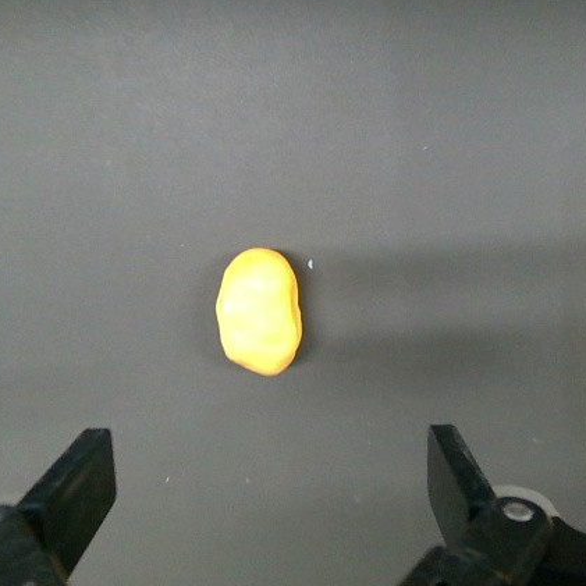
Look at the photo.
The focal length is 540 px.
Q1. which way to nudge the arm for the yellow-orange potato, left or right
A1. Left

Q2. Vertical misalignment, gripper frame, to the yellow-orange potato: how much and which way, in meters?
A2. Up: 0.006 m

